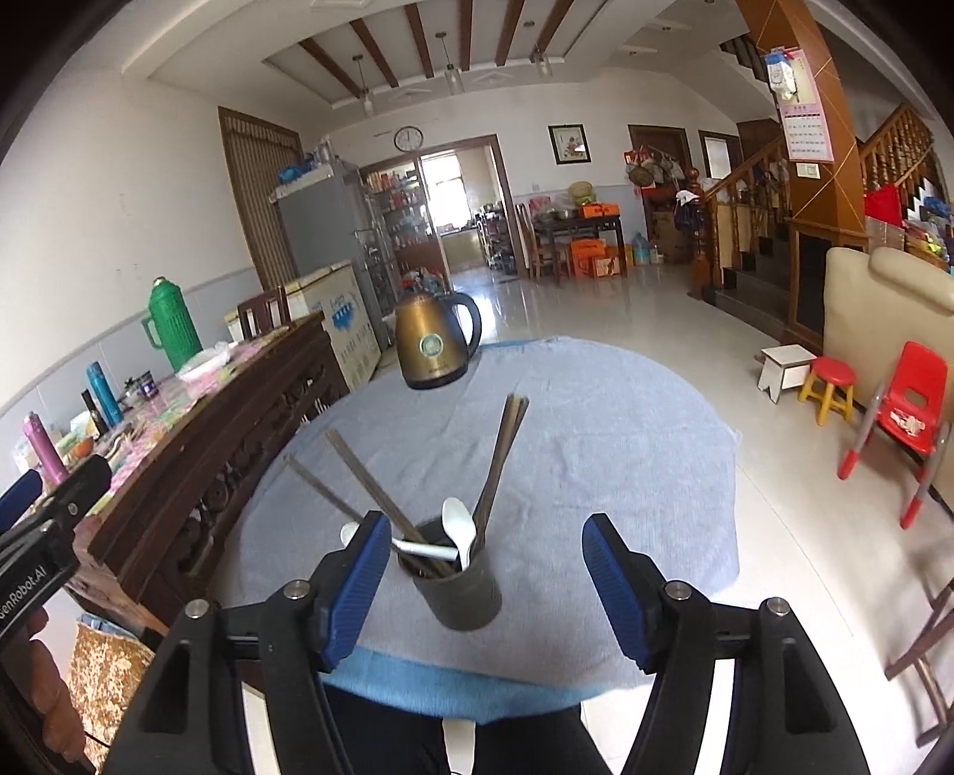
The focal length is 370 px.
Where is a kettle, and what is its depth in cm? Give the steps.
Pixel: (435, 353)
Opposite edges: (437, 296), (440, 386)
Apparent size = √((440 - 437)² + (386 - 296)²) = 90 px
True size ≈ 20.0 cm
Distance from the camera = focal length · true size / apparent size = 370 · 20.0 / 90 = 82.2 cm
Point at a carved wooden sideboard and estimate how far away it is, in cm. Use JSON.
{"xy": [213, 477], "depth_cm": 52.3}
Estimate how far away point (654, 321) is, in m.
2.48
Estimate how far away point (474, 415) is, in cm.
67.6
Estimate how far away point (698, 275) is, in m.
2.74
